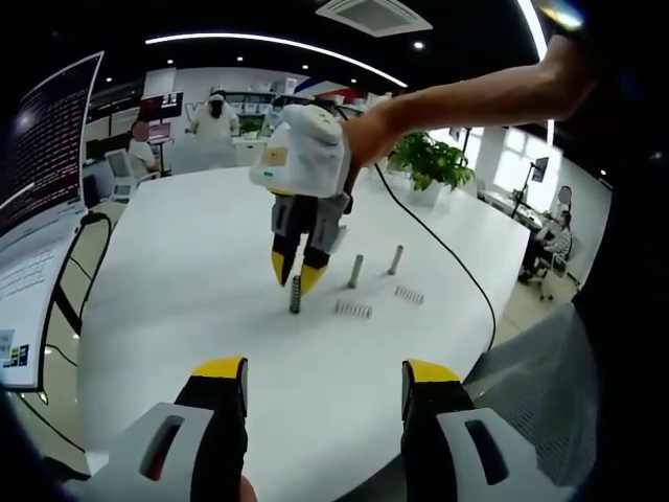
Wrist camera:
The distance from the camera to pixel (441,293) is 0.39 m.
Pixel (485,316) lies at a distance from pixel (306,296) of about 0.34 m.
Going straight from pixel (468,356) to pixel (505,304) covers 0.23 m.
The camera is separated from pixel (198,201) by 0.58 m.
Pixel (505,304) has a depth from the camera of 0.38 m.
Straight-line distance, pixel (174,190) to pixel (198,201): 0.20 m.
